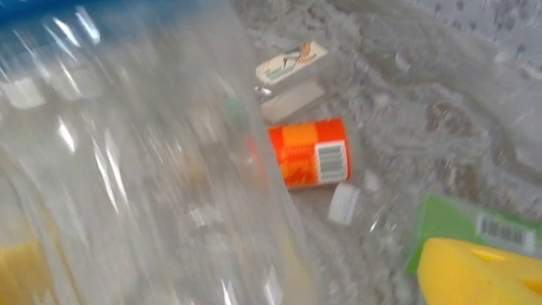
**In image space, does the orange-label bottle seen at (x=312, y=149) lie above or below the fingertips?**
The orange-label bottle seen at (x=312, y=149) appears above the fingertips in the photo.

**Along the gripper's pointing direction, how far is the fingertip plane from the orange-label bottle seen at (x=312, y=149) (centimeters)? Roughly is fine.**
21 centimeters from the fingertips.

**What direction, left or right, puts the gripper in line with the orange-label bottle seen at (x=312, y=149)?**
Should be right.

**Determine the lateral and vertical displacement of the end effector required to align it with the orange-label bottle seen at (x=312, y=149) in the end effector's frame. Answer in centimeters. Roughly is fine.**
It's 7 centimeters right and 9 centimeters down.

